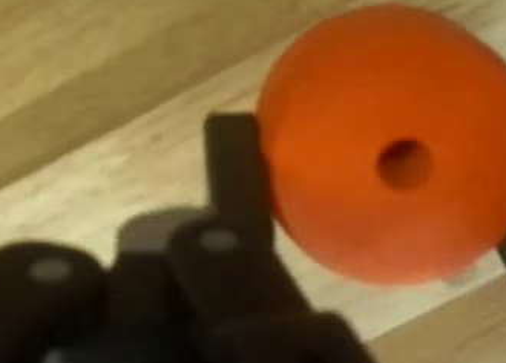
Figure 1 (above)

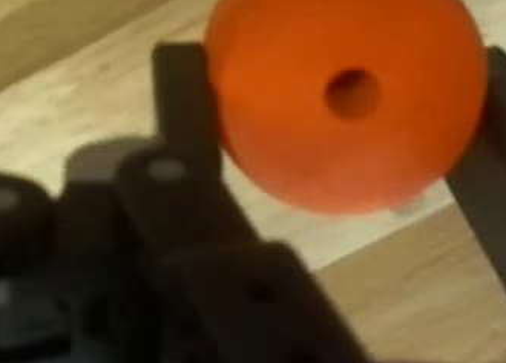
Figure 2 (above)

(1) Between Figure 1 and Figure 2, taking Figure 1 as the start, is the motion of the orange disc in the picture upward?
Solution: Yes.
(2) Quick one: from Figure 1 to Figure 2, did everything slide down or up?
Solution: Up.
